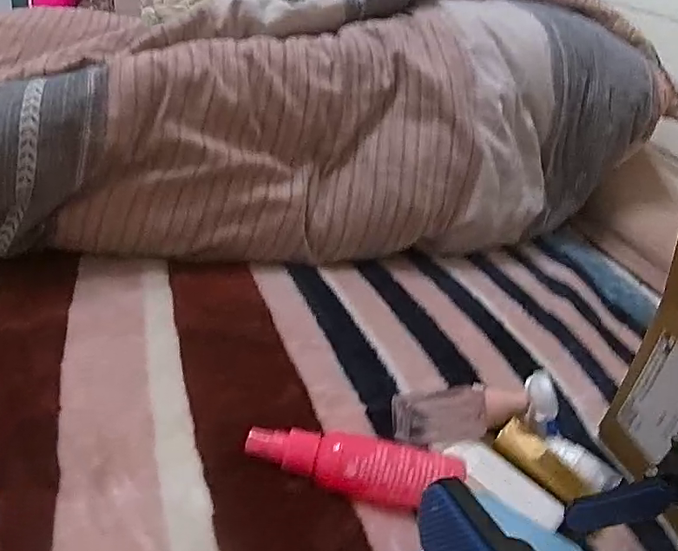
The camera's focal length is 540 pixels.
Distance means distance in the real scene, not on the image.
**Question:** Next, the distance between the spot at column 99, row 242 and the spot at column 303, row 369. Reply in plain English.
**Answer:** roughly 211 mm

**Question:** Next, the distance between the spot at column 124, row 226 and the spot at column 241, row 516. Reply in plain English.
**Answer:** roughly 270 mm

**Question:** Next, the distance between the spot at column 279, row 92 and the spot at column 409, row 491. Reply in plain English.
**Answer:** roughly 338 mm

